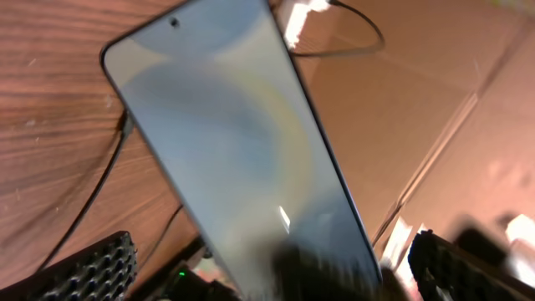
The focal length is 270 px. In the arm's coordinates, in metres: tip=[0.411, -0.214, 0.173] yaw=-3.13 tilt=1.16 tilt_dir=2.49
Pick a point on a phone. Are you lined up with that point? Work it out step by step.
Phone: at (203, 74)
Where the gripper would land if lowered vertically: left of the picture
Offset right in the picture ~ 0.043 m
Offset up in the picture ~ 0.017 m
Picture right, in the arm's axes = (cos(yaw), sin(yaw)) = (cos(-3.13), sin(-3.13)) = (-1.000, -0.012)
Picture up, in the arm's axes = (-sin(yaw), cos(yaw)) = (0.012, -1.000)
Move = offset right * picture right + offset up * picture up = 0.043 * (-1.000, -0.012) + 0.017 * (0.012, -1.000) = (-0.043, -0.018) m
Goal = tip + move = (0.411, -0.214) + (-0.043, -0.018) = (0.368, -0.232) m
Distance to move = sqrt((-0.043)**2 + (-0.018)**2) = 0.047 m
Lined up (within 0.02 m)? 0.047 >= 0.02, so no
